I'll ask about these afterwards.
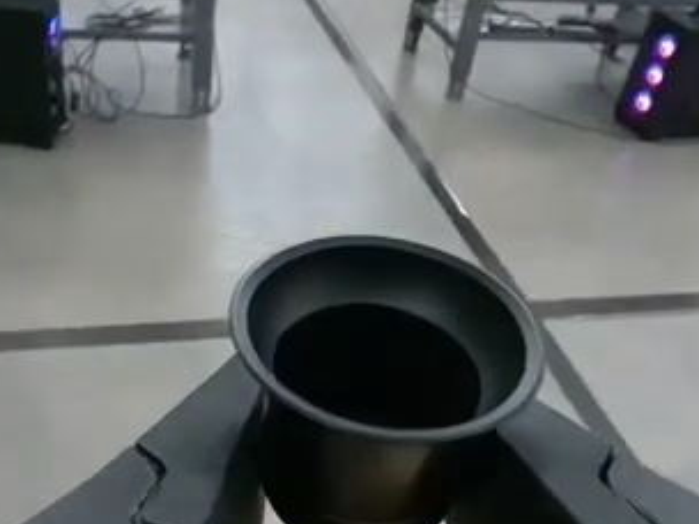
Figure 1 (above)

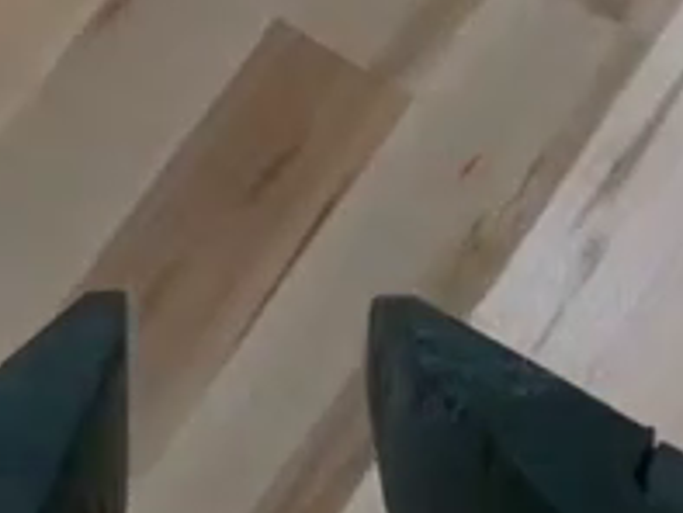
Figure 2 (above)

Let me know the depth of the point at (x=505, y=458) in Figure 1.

0.08 metres

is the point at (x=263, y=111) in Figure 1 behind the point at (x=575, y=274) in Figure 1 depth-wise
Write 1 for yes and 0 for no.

1

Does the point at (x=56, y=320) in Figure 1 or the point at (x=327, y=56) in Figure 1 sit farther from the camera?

the point at (x=327, y=56) in Figure 1

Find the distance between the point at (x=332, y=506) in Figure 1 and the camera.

0.08 metres

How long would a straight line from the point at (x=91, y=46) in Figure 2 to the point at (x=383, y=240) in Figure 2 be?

0.10 metres

